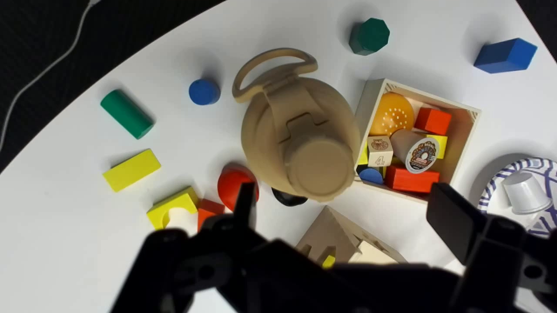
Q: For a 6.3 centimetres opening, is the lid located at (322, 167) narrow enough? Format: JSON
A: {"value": true}
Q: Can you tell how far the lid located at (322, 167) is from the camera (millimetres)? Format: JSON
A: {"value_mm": 181}
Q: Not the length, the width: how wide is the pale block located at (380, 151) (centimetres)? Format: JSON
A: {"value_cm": 3.1}
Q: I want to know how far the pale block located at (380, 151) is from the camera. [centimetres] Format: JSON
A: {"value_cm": 41.2}
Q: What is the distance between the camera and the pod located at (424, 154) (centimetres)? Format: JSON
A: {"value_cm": 39.9}
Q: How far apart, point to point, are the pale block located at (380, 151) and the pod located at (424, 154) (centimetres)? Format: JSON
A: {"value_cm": 5.2}
